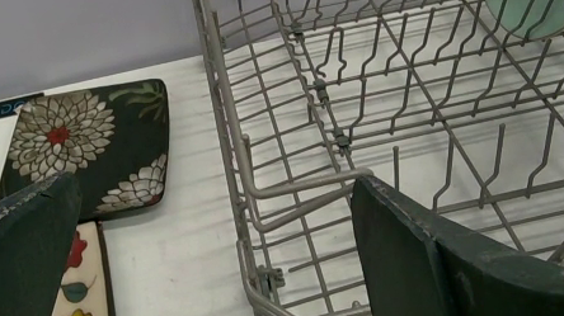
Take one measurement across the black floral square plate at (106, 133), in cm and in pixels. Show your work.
Physical size ~ 19.5 cm
Opposite edges: (4, 167), (168, 142)
Size in the image = sqrt((168 - 4)**2 + (167 - 142)**2) = 166 px
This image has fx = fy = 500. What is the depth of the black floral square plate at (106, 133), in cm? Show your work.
Depth = focal length * physical size / size in the image = 500 * 19.5 / 166 = 58.7 cm
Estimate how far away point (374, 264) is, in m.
0.127
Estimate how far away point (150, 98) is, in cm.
61.8
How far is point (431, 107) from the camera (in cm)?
55.0
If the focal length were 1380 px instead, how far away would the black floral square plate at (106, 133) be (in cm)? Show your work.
Depth = focal length * physical size / size in the image = 1380 * 19.5 / 166 = 162.1 cm
